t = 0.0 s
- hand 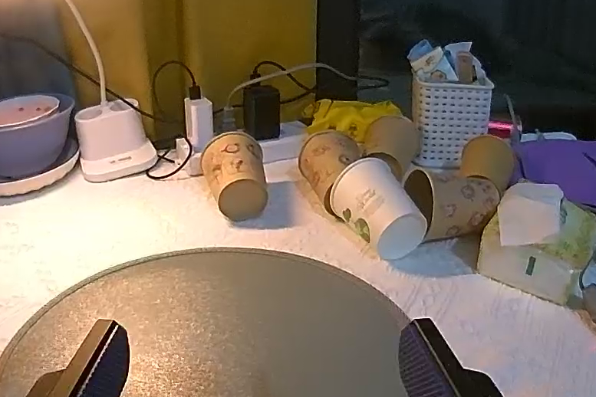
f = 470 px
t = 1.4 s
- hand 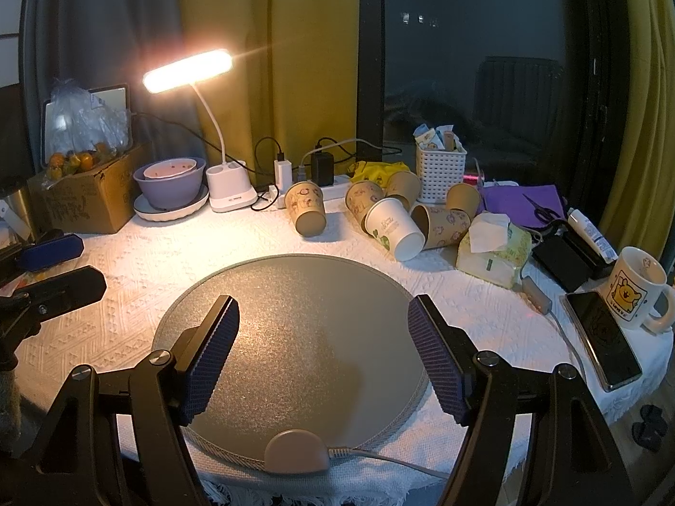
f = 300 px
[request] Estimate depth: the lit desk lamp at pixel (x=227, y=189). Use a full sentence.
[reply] The distance from the camera to the lit desk lamp at pixel (x=227, y=189) comes out to 61.9 centimeters.
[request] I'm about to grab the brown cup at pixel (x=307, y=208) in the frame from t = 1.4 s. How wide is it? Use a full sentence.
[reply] The breadth of the brown cup at pixel (x=307, y=208) in the frame from t = 1.4 s is about 6.1 centimeters.
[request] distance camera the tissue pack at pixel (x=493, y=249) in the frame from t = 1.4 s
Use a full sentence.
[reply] In camera coordinates, the tissue pack at pixel (x=493, y=249) in the frame from t = 1.4 s has a depth of 34.5 centimeters.
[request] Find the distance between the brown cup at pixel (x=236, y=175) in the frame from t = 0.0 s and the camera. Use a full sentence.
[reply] The brown cup at pixel (x=236, y=175) in the frame from t = 0.0 s appears at a camera distance of 47.7 centimeters.
